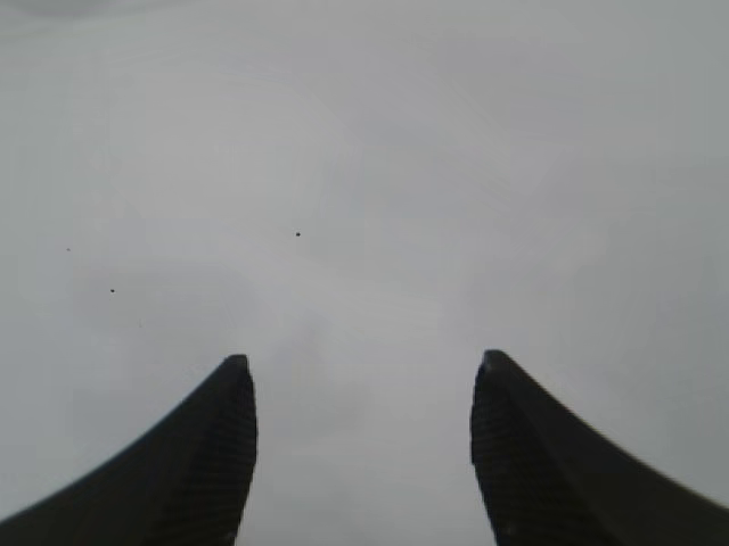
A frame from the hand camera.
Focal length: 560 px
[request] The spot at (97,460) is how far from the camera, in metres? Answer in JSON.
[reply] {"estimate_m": 0.319}
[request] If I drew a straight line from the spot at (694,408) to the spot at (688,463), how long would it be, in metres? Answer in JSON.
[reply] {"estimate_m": 0.035}
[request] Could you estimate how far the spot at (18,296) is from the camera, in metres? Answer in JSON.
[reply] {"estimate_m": 0.297}
